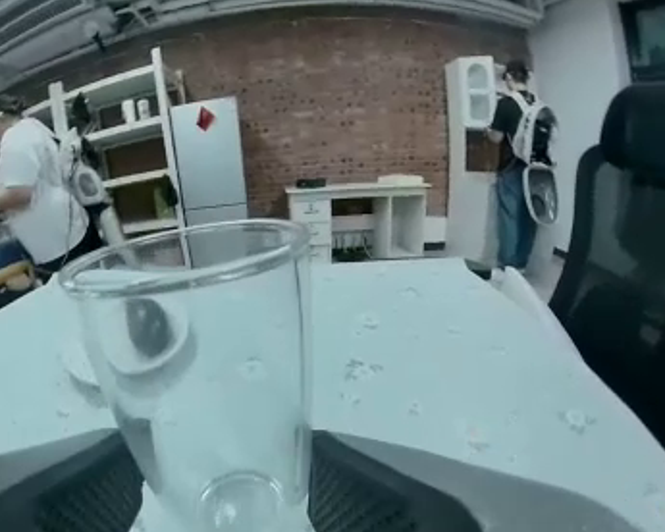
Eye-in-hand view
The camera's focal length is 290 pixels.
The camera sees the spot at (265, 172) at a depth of 2.71 meters.
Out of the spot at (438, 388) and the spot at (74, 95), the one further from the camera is the spot at (74, 95).
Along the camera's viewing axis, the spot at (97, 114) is 2.07 meters out.
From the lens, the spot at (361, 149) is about 2.85 meters away.
